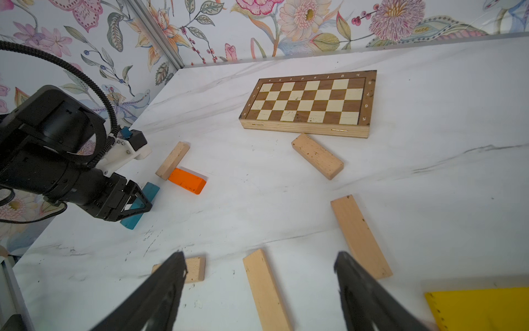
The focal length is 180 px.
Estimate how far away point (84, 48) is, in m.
0.527
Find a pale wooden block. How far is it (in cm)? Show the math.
Location: (366, 252)
Edge pixels: (348, 245), (371, 232)
Size in pixels = sqrt((371 - 348)^2 + (245 - 232)^2) = 26 px
Physical size ≈ 3.1 cm
Depth = focal length * physical size / size in pixels = 180 * 3.1 / 26 = 21.5 cm
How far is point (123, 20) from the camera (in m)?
0.584
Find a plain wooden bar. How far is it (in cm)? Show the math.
Location: (274, 321)
Edge pixels: (253, 297), (277, 289)
Size in pixels = sqrt((277 - 253)^2 + (297 - 289)^2) = 25 px
Physical size ≈ 3.1 cm
Depth = focal length * physical size / size in pixels = 180 * 3.1 / 25 = 22.3 cm
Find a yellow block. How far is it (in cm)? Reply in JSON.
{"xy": [474, 312], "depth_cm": 16.1}
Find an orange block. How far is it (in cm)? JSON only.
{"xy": [180, 177], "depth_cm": 38.2}
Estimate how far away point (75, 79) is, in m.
0.528
